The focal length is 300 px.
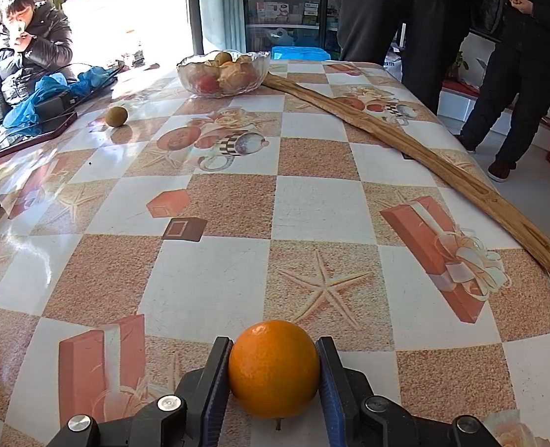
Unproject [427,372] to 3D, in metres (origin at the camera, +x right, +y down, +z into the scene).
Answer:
(0.069, 0.064, 0.112)

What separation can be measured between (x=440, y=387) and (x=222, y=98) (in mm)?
379

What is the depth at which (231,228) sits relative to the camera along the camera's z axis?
18.1cm

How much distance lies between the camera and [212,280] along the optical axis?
0.15 meters

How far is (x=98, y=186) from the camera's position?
0.728ft

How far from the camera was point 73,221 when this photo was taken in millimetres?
190

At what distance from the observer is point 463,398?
0.10 meters

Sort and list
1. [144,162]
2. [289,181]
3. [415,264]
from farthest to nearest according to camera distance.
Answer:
[144,162]
[289,181]
[415,264]

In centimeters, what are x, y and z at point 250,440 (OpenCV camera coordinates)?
(-0.9, 8.1, 9.4)

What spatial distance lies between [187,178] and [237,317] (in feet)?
0.42

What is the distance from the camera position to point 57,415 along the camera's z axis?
0.300ft

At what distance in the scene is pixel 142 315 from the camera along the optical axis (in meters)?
0.14

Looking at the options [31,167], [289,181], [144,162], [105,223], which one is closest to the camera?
[105,223]

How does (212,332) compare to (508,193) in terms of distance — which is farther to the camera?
(508,193)

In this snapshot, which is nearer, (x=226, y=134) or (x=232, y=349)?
(x=232, y=349)

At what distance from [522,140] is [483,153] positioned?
0.37 m

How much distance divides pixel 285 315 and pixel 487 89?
5.566 feet

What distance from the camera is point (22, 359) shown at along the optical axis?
109 millimetres

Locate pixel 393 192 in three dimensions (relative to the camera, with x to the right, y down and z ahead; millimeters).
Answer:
(86, -24, 210)

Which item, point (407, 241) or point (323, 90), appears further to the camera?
point (323, 90)

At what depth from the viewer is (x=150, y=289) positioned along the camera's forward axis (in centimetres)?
14.7

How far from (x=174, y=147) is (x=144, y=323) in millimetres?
178

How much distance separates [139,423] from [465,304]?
0.16 m
